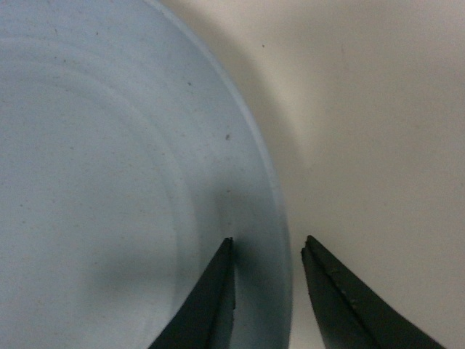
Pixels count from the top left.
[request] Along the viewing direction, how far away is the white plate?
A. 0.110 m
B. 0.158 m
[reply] A. 0.110 m
